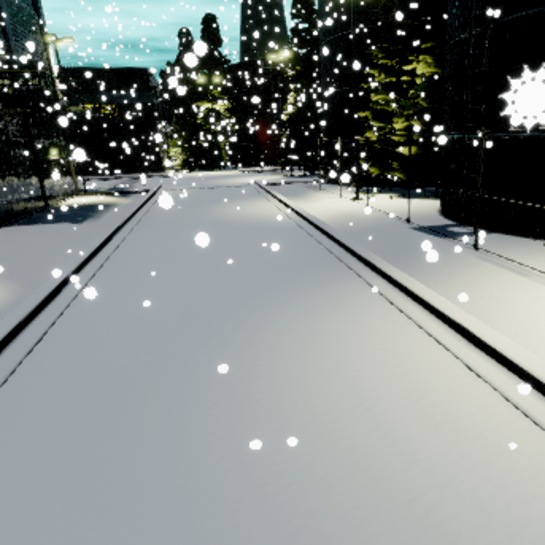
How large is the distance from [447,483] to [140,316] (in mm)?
7433

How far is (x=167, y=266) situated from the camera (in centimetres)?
1497

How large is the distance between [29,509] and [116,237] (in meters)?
15.9

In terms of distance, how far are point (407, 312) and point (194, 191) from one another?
105ft

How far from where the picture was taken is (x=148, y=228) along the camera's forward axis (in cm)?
2253

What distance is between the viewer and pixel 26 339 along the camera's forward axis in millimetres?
9461

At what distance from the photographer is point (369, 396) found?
6.32 m

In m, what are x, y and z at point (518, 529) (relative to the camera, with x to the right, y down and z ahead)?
(2.06, 2.15, 3.78)

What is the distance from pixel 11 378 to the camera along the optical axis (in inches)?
314

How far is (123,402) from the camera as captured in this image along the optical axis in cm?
685

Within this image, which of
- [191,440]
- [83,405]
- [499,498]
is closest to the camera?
[499,498]

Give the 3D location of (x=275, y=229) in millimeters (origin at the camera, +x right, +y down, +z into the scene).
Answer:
(229, -1543, 20185)

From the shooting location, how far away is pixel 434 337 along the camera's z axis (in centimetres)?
799

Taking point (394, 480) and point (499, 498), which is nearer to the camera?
point (499, 498)

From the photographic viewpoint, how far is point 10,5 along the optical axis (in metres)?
31.9

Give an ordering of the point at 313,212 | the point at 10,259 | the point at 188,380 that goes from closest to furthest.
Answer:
the point at 188,380 < the point at 10,259 < the point at 313,212

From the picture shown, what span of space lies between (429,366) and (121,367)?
4655mm

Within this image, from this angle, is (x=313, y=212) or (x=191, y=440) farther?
(x=313, y=212)

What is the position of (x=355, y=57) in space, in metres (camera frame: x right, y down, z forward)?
(4.19, -10.23, 26.09)

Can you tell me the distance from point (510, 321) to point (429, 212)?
13490mm

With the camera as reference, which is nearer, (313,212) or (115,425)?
(115,425)

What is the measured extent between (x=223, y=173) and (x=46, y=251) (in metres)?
43.4

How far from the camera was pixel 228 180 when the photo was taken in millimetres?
49915
